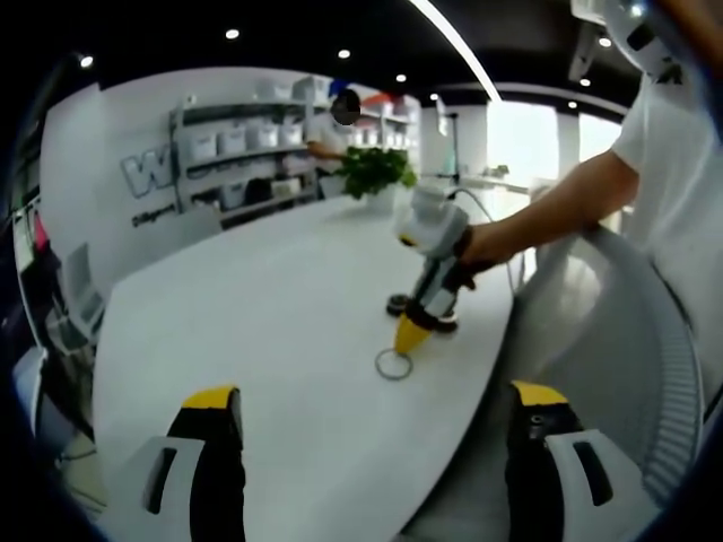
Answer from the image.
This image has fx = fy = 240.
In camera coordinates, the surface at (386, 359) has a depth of 29 centimetres.
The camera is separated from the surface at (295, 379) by 26 centimetres.
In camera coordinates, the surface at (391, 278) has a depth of 48 centimetres.
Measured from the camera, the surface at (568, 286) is 24 centimetres away.
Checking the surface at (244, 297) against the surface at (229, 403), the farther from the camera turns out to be the surface at (244, 297).
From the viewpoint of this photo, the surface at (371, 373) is 27 centimetres away.
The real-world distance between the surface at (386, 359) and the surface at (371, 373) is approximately 3 centimetres.
